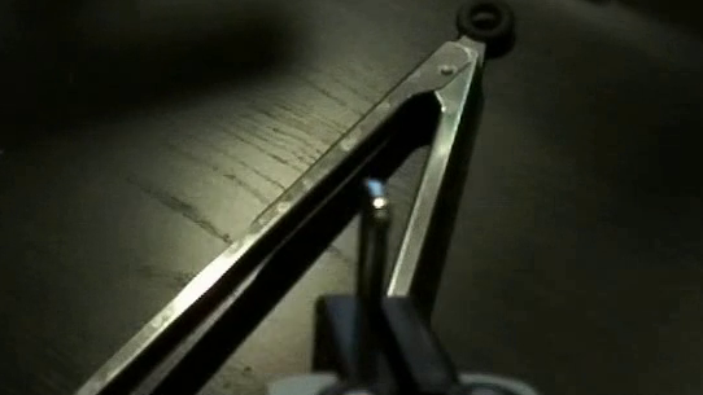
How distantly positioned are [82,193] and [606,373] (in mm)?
214

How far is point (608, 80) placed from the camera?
1.359 feet

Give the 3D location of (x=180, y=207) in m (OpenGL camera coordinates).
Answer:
(-0.070, -0.004, -0.385)

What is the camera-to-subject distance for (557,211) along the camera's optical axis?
0.38 metres

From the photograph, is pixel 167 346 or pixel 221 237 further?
pixel 221 237

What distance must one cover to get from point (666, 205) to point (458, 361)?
0.10 m

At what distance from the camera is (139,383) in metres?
0.33

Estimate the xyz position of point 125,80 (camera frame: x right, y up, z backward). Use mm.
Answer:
(-103, 54, -428)

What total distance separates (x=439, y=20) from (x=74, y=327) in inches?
8.25

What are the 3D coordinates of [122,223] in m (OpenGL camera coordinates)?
(-0.094, -0.010, -0.382)

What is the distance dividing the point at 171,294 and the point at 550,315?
0.14 m

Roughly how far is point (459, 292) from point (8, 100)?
0.728 ft

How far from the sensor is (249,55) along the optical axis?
0.43 m

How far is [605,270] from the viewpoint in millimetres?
363

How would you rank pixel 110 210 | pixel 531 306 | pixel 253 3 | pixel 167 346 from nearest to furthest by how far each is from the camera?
pixel 167 346 < pixel 531 306 < pixel 110 210 < pixel 253 3

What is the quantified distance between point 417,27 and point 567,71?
0.219ft

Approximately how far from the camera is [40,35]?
17.61 inches

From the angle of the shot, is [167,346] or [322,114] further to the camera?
[322,114]

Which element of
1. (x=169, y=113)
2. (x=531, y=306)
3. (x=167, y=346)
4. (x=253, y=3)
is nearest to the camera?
(x=167, y=346)

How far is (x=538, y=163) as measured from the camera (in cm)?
39.2

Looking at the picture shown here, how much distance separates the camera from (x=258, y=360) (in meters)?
0.34

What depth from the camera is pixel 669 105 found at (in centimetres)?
40.5

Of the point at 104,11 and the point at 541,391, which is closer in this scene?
the point at 541,391
